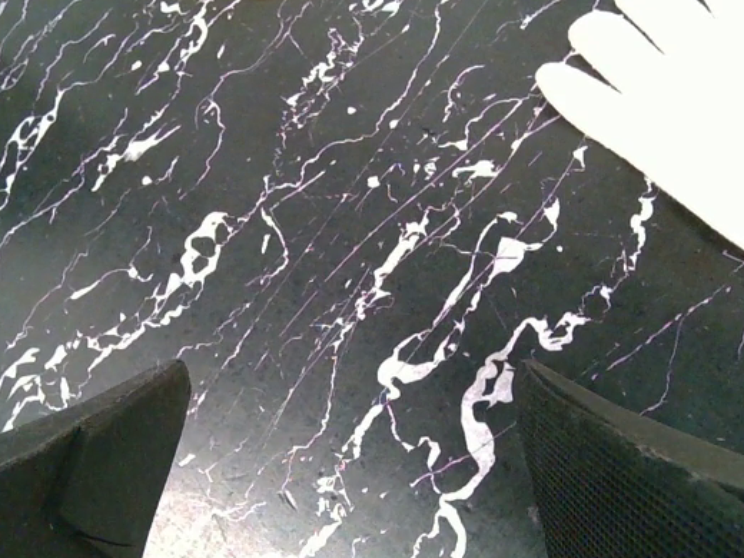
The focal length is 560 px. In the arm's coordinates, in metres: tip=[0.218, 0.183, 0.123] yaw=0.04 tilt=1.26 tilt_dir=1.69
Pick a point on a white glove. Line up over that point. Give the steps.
White glove: pixel (710, 113)
Where the gripper would land: (410, 434)
Gap right in the picture ≈ 0.147 m
Gap up in the picture ≈ 0.139 m
Picture right, in the arm's axes = (cos(yaw), sin(yaw)) = (cos(0.04), sin(0.04)) = (0.999, 0.040)
Picture up, in the arm's axes = (-sin(yaw), cos(yaw)) = (-0.040, 0.999)
Move = gap right · picture right + gap up · picture up = 0.147 · (0.999, 0.040) + 0.139 · (-0.040, 0.999) = (0.141, 0.145) m
Target = tip + move = (0.218, 0.183) + (0.141, 0.145) = (0.359, 0.328) m
Length of the move = √(0.141² + 0.145²) = 0.202 m
Lined up to begin with (within 0.02 m)? 0.202 ≥ 0.02, so no
